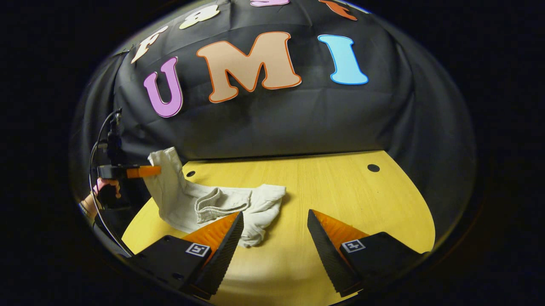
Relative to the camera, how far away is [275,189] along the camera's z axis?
37.8 cm

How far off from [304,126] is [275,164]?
0.205 m

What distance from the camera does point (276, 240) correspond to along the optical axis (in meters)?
0.273

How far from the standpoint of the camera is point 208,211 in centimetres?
32.9

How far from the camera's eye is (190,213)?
0.354 m

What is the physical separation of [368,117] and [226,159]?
68.5 centimetres

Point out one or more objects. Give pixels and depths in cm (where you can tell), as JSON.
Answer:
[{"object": "off-white trousers", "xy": [221, 204], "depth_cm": 39.8}, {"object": "yellow table", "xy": [340, 191], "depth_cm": 36.7}, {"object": "cuffs", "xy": [164, 170]}]

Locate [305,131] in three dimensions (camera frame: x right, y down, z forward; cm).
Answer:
(12.6, -10.8, 50.6)

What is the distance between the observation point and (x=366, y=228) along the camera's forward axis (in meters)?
0.233

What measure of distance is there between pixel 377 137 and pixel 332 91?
309mm

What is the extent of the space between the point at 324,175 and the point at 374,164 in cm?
22.4

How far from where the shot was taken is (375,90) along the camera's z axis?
37.8 centimetres

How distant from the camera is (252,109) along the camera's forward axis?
48.4 cm

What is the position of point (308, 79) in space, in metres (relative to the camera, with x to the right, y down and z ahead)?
(0.128, -0.311, 0.406)

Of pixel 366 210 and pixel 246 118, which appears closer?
pixel 366 210

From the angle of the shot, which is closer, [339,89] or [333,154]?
[339,89]

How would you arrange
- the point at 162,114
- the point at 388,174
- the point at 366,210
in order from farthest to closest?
the point at 162,114
the point at 388,174
the point at 366,210

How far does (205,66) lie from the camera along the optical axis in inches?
14.64
